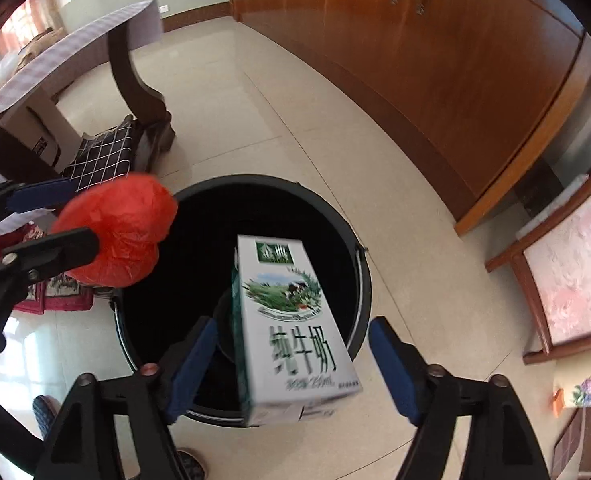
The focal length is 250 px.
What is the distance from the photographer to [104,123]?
0.76 meters

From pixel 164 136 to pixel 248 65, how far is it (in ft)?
2.07

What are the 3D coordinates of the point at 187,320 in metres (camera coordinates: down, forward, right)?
(0.117, 0.323, -0.159)

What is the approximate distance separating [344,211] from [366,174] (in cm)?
13.5

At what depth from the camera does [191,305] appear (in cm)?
34.7

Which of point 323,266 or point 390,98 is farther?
point 390,98

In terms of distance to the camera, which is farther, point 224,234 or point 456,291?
point 456,291

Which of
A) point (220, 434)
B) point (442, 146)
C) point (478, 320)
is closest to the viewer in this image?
point (220, 434)

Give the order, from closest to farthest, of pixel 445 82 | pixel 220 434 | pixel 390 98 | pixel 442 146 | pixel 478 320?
1. pixel 220 434
2. pixel 445 82
3. pixel 478 320
4. pixel 442 146
5. pixel 390 98

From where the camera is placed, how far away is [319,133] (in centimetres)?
65.7

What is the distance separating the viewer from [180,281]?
31.5cm

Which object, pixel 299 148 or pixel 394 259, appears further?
pixel 299 148

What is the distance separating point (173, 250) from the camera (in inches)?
11.11

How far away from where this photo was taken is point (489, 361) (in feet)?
1.22

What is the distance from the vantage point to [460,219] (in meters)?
0.51

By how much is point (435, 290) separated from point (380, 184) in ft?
0.93

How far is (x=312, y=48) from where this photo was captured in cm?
79.3

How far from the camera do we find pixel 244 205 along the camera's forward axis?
0.29 metres

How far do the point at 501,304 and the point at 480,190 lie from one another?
0.28 m

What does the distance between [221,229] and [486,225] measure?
0.67 m

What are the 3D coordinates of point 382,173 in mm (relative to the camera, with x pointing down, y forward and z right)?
(-172, 591, 224)

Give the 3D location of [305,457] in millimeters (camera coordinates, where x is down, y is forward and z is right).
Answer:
(378, 305, 20)

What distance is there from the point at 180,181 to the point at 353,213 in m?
0.43
